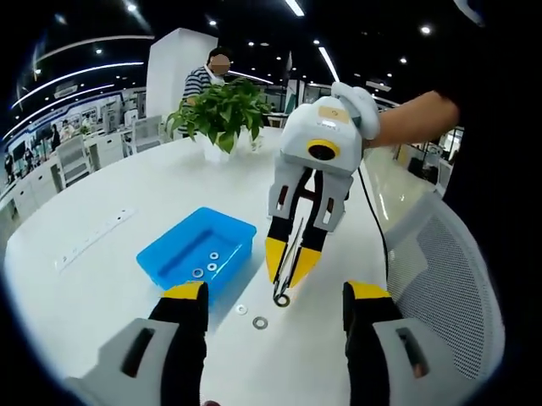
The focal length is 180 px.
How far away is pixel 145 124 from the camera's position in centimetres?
179.0

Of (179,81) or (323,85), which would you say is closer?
(179,81)

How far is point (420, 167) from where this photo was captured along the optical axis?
3888 mm

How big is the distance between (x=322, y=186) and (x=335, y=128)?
0.07m

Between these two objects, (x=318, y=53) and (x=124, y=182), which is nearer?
(x=124, y=182)

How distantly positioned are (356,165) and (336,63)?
17.821 ft

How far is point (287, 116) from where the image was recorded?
176.7 cm

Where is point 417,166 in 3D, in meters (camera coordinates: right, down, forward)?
(4.188, -1.107, 3.940)

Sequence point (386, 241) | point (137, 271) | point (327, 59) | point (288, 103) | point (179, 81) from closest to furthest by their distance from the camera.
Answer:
point (137, 271) < point (386, 241) < point (288, 103) < point (179, 81) < point (327, 59)

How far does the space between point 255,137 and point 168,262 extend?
1.854 feet

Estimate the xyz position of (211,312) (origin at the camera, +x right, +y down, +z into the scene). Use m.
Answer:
(-0.086, 0.147, 0.200)

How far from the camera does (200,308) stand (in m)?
0.07

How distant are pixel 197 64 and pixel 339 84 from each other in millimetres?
3590

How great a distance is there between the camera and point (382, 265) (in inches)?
11.72

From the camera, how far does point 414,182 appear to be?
3.56 metres

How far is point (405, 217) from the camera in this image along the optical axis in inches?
13.24

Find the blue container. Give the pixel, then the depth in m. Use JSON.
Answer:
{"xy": [190, 241], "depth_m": 0.298}

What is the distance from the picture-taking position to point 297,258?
0.552 ft
